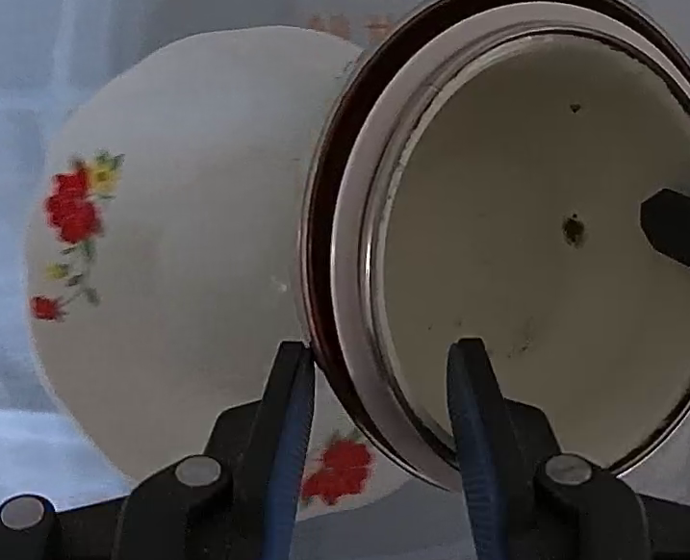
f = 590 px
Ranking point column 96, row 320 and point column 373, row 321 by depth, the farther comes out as point column 96, row 320.
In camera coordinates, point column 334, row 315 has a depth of 0.109 m.
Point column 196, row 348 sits 0.222 m from the camera.
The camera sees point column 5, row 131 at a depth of 0.225 m.
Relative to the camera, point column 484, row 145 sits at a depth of 0.142 m.
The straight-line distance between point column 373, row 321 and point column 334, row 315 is 0.007 m.
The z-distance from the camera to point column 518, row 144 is 0.143 m.
